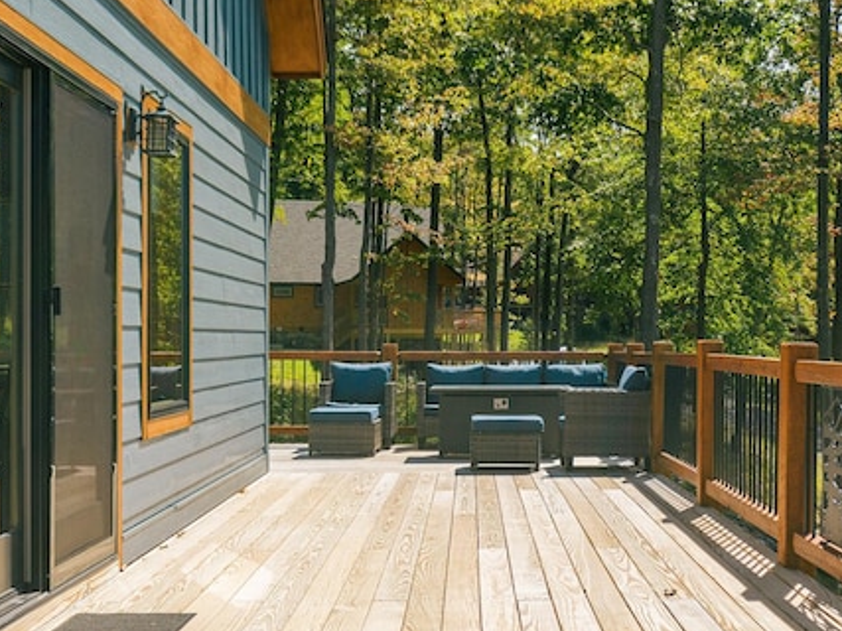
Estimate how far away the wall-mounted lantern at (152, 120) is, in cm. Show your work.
Edge pixels: (153, 91), (153, 157)
True span ≈ 34.5 cm
Span in pixels = 157 − 91 = 66 px
Focal length ≈ 1160 px
Distance = focal length × true span ÷ span in pixels = 1160 × 34.5 ÷ 66 = 606.4 cm
